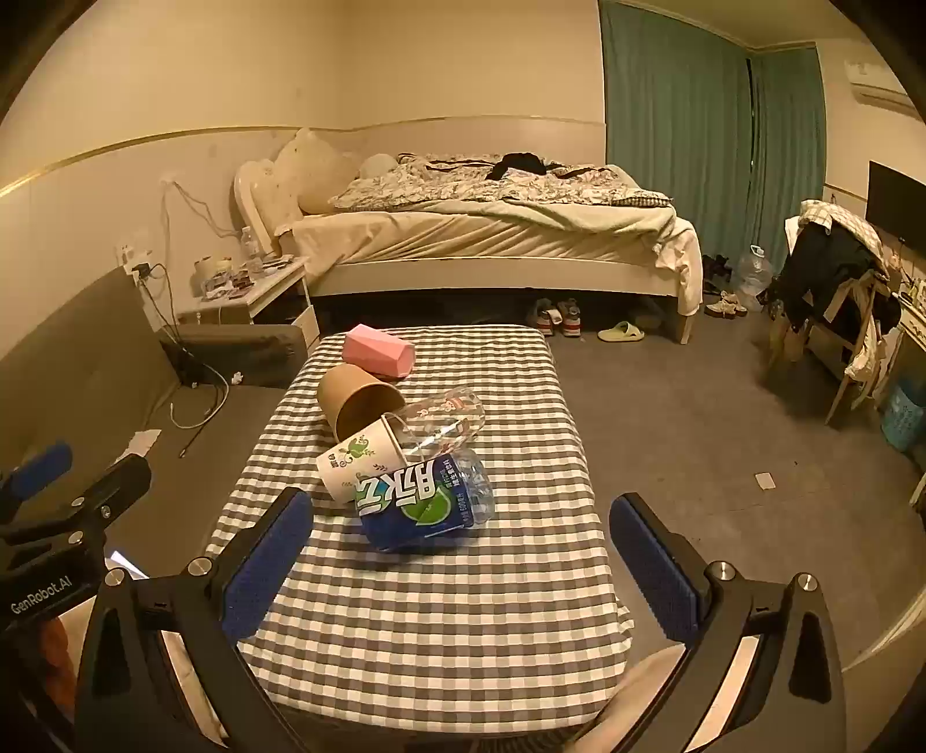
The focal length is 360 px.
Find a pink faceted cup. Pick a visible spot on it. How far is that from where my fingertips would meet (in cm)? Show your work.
Where the fingertips would meet: at (466, 487), depth ~ 12.9 cm
Pink faceted cup: at (379, 351), depth ~ 48.3 cm
Forward = object depth - fingertip depth = 48.3 - 12.9 = 35.4 cm
Right of the fingertips ~ -11.6 cm
Down from the fingertips ~ -8.9 cm
Distance = sqrt(forward**2 + right**2 + down**2) = sqrt(35.4**2 + (-11.6)**2 + (-8.9)**2) = 38.3 cm
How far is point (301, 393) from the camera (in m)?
0.49
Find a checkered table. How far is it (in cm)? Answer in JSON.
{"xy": [452, 626], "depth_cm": 23.7}
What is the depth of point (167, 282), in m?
0.94
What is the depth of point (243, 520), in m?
0.31
